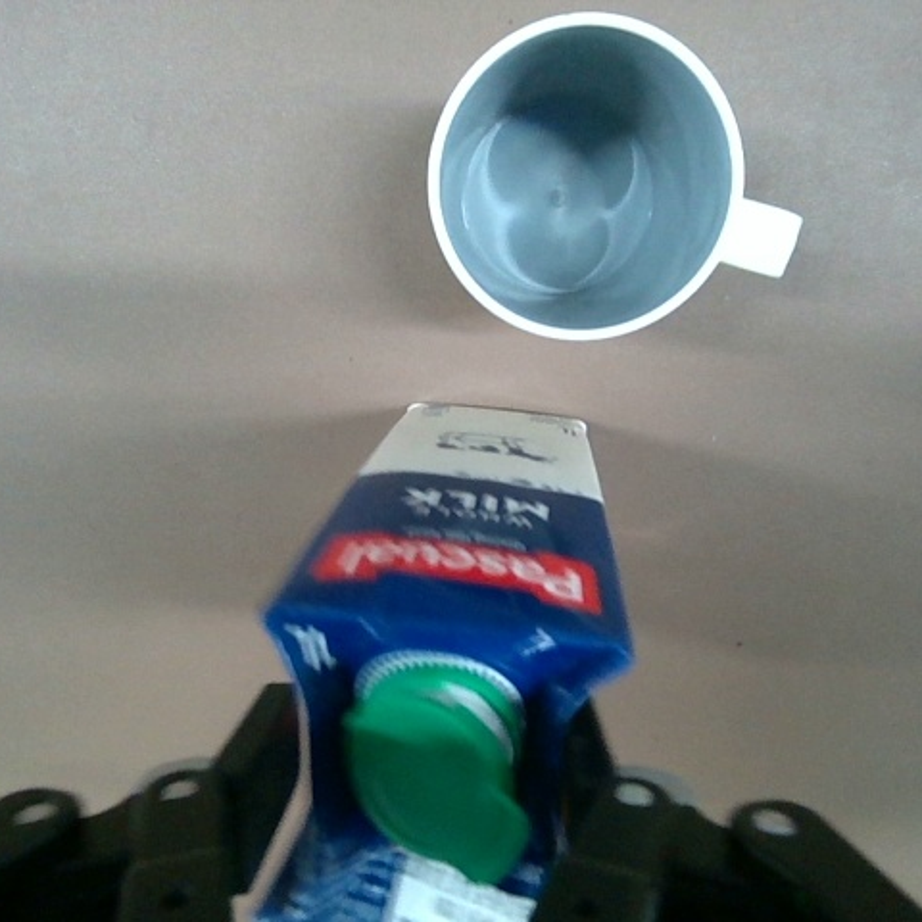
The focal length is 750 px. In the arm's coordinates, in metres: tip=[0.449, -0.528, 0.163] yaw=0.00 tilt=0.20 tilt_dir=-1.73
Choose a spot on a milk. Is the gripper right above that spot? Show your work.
Milk: at (467, 558)
Going straight down, the gripper lands at: (426, 750)
Error right in the image ≈ 0.011 m
Error up in the image ≈ 0.050 m
Image right, in the arm's axes = (cos(yaw), sin(yaw)) = (cos(0.00), sin(0.00)) = (1.000, 0.000)
Image up, in the arm's axes = (-sin(yaw), cos(yaw)) = (0.000, 1.000)
Move = error right * image right + error up * image up = 0.011 * (1.000, 0.000) + 0.050 * (0.000, 1.000) = (0.011, 0.050) m
New position = tip + move = (0.449, -0.528) + (0.011, 0.050) = (0.460, -0.478) m
Distance to move = sqrt(0.011^2 + 0.050^2) = 0.051 m
Lined up (within 0.02 m)? 0.051 >= 0.02, so no
